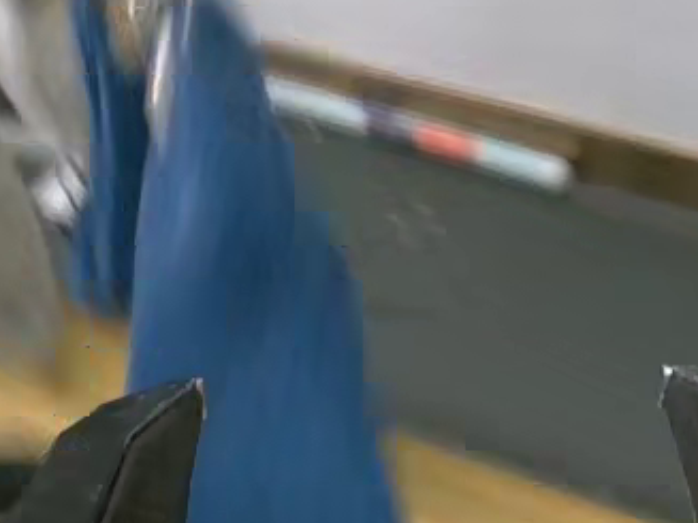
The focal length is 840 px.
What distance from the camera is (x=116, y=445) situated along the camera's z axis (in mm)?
77

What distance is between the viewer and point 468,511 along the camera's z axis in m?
0.326

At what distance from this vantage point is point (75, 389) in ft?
1.275

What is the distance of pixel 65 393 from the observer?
38.8 cm
